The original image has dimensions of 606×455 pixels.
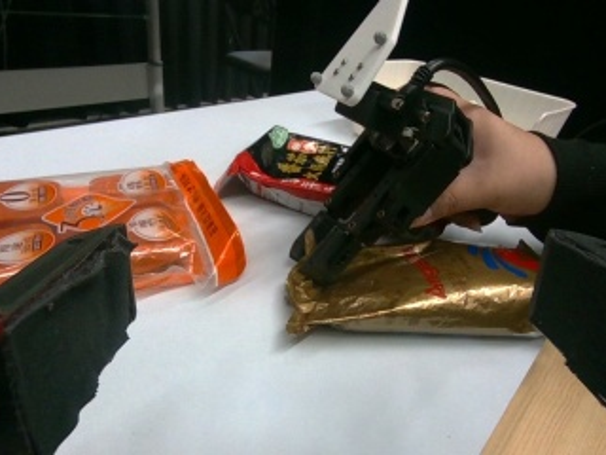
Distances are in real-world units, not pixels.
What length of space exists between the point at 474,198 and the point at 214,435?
7.88 inches

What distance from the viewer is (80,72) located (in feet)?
5.167

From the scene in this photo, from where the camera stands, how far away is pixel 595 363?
74 mm

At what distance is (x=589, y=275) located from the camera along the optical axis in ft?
0.245

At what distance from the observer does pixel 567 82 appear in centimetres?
79.2

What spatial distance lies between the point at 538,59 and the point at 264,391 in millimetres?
901

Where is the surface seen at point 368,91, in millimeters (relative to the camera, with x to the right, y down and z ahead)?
(36, -75, 229)

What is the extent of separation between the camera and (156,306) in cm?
24.5

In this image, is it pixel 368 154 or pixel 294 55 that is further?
pixel 294 55

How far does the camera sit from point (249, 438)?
0.184 meters

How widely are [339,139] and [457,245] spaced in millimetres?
292

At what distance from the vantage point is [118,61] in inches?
77.11

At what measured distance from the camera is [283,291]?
0.894ft

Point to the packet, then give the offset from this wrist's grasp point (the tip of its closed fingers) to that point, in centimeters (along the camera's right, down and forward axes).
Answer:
[423,289], offset (6.4, 3.0, 13.6)

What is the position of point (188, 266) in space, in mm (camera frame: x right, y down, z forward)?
(-74, 25, 262)

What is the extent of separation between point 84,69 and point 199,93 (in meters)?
0.972

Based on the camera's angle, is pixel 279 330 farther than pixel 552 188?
No

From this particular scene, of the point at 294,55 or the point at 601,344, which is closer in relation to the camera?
the point at 601,344
